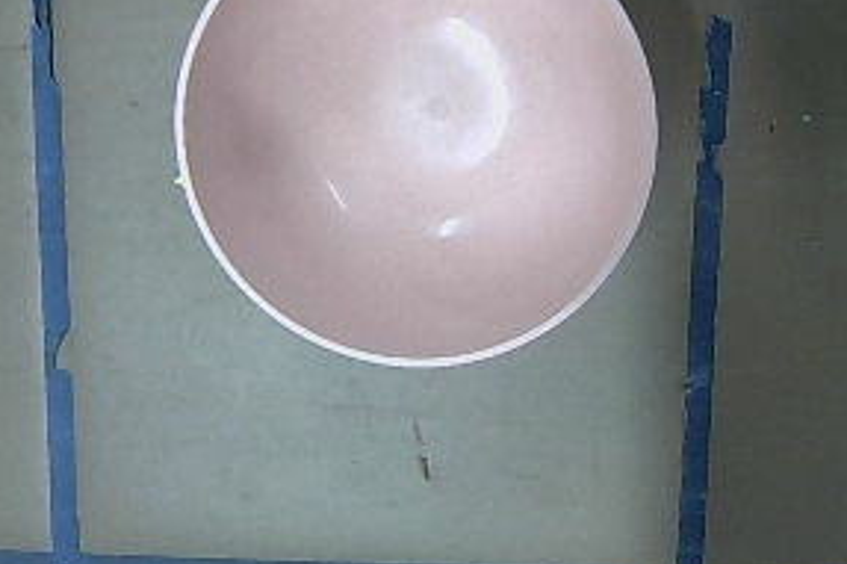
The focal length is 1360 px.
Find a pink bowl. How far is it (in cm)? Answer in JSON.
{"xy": [417, 116], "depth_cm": 48.1}
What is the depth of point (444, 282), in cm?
47.0
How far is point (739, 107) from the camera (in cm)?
48.7
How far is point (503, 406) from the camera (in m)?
0.511
